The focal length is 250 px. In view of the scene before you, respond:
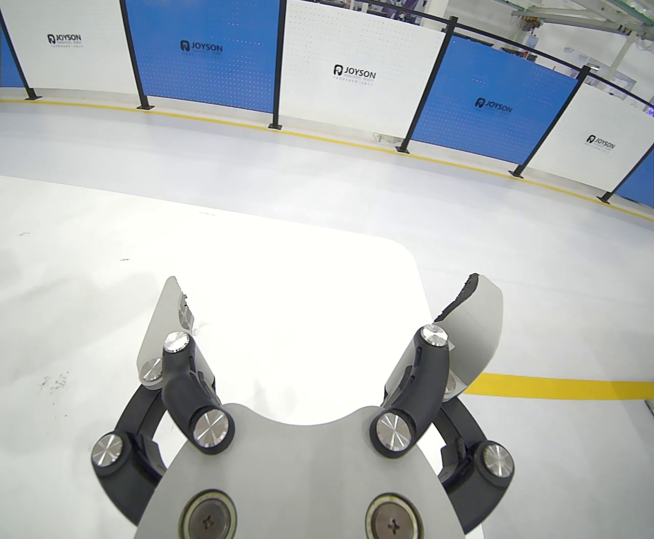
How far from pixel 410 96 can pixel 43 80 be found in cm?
384.3

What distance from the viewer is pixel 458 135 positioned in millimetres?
2523

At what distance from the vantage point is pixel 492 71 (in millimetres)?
2081

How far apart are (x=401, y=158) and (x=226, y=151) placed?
173.8cm

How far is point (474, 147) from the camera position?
2.584m

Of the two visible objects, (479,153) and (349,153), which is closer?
(349,153)

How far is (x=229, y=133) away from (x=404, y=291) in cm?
250.6

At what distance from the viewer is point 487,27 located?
2.525m

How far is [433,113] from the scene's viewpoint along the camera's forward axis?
239.7cm

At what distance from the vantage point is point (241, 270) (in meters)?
0.351

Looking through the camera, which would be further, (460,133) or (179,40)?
(460,133)

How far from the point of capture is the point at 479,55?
2015mm

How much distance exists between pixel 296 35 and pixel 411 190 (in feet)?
5.515

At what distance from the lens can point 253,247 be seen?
0.383m

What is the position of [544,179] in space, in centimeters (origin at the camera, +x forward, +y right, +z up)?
(276.2, 299.8, 108.3)

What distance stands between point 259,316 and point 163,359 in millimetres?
223

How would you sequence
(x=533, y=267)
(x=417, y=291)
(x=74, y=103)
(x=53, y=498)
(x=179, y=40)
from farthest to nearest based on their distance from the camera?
(x=74, y=103) > (x=179, y=40) > (x=533, y=267) > (x=417, y=291) > (x=53, y=498)

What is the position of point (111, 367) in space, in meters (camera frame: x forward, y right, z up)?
(0.245, -0.194, -0.102)

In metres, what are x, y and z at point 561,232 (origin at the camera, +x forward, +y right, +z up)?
(1.961, 2.285, 0.299)

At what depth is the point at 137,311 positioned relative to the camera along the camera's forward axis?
290 mm

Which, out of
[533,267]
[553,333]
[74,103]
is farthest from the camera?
[74,103]

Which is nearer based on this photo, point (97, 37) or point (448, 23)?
point (448, 23)

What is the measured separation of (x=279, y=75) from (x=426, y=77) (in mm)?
1402
